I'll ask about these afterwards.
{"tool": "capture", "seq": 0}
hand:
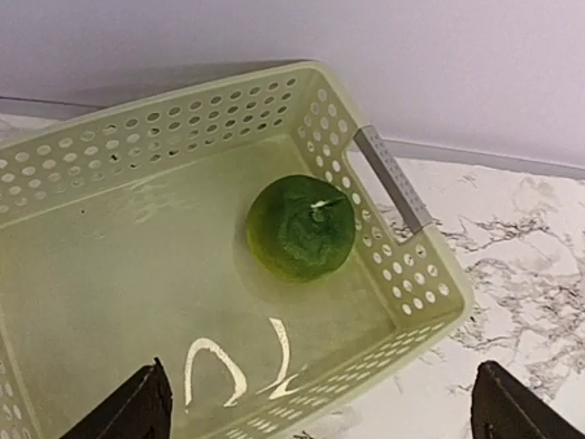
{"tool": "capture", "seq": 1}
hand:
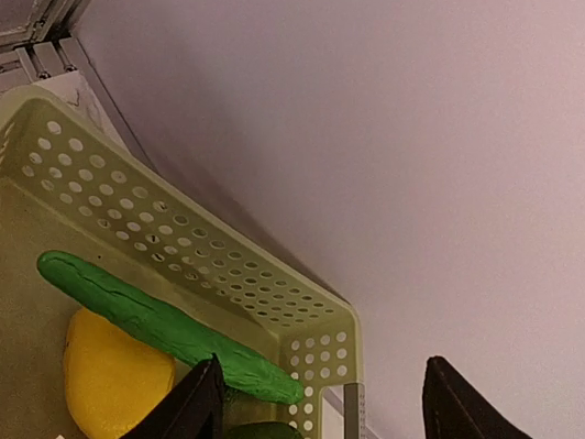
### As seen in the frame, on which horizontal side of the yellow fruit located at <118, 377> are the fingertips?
Right.

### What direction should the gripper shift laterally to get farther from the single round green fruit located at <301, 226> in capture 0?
Right.

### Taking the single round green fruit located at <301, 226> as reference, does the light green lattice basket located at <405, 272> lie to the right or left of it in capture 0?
Right.

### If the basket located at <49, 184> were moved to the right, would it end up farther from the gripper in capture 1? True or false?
False.

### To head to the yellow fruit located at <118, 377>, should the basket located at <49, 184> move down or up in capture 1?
Down.

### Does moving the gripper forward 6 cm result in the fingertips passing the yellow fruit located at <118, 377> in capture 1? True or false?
True.

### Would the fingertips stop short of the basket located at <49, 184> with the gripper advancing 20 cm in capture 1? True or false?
False.

